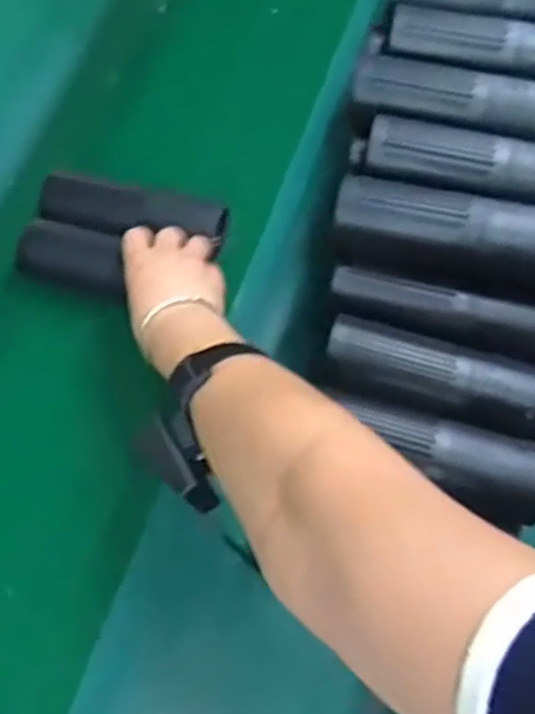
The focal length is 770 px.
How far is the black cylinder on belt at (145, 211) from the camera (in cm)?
68.3
